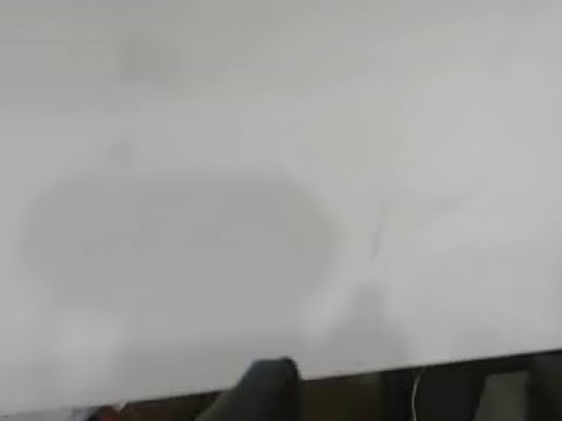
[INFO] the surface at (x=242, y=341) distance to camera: 0.297 m.
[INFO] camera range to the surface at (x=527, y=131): 0.287 m.
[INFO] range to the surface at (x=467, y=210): 0.289 m.
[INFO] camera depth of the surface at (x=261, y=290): 0.295 m.
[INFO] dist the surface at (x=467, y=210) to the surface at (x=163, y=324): 0.098 m.
